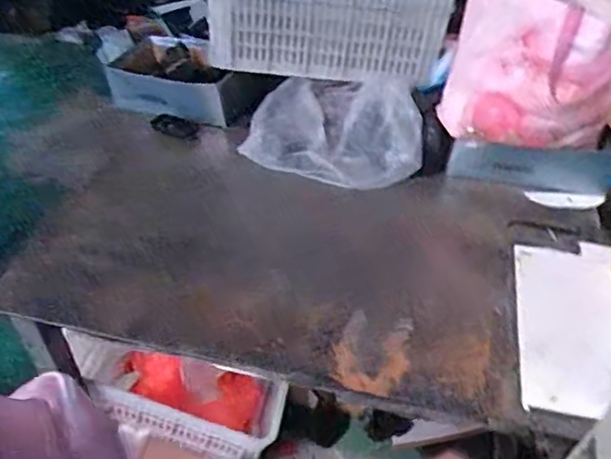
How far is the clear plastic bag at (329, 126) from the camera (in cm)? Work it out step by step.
Opposite edges: (236, 149), (422, 158)
Physical span ≈ 38.4 cm
Span in pixels = sqrt((422 - 236)^2 + (158 - 149)^2) = 186 px
Focal length ≈ 600 px
Depth = focal length * physical span / span in pixels = 600 * 38.4 / 186 = 123.9 cm
